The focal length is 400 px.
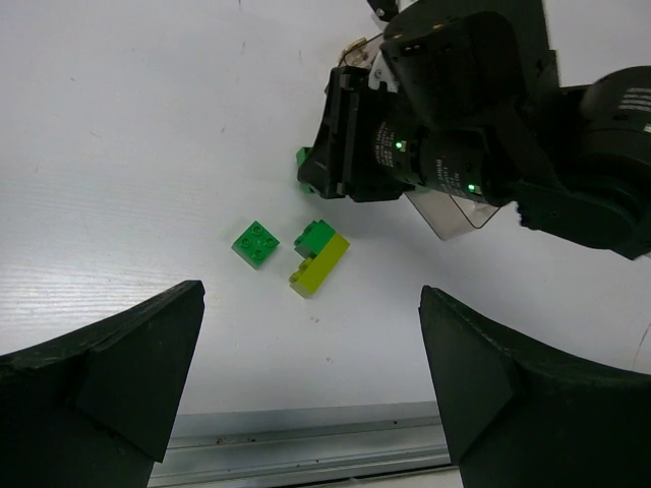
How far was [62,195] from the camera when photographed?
1.117 ft

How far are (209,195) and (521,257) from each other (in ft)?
1.244

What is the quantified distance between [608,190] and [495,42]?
0.269 feet

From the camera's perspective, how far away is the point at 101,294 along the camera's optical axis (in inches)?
13.19

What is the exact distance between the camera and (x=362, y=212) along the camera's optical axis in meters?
0.434

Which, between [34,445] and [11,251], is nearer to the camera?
[34,445]

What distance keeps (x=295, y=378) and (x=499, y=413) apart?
0.315 m

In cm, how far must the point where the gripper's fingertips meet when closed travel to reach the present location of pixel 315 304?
24.9

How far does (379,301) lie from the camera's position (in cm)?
42.0

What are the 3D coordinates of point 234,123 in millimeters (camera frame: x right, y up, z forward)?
(-93, 127, 407)

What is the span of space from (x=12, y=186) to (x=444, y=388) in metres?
0.376

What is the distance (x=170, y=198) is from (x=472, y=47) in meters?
0.289

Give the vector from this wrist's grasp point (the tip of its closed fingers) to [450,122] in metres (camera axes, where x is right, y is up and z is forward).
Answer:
(0.071, 0.082, 0.059)

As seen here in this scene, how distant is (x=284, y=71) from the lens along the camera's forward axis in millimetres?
439

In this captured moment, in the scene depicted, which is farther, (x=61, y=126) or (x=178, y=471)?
(x=61, y=126)

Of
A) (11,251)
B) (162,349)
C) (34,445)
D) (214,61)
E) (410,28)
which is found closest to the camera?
(34,445)

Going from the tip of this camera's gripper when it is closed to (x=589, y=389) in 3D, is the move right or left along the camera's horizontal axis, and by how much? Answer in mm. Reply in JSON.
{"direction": "right", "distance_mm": 41}

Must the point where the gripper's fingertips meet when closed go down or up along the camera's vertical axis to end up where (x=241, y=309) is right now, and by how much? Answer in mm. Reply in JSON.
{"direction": "down", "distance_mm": 41}

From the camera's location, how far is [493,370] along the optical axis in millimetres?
82

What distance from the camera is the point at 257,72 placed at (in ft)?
1.403

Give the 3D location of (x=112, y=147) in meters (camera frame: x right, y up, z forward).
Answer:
(-0.195, 0.091, 0.362)

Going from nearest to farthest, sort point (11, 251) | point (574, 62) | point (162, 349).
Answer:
1. point (162, 349)
2. point (11, 251)
3. point (574, 62)

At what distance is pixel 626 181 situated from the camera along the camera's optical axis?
173mm

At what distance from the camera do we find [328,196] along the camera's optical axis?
336 millimetres

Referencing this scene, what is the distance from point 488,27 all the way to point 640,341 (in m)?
0.561

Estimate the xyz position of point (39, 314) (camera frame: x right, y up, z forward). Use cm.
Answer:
(-23.0, -5.4, 31.8)

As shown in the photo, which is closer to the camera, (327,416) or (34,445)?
(34,445)
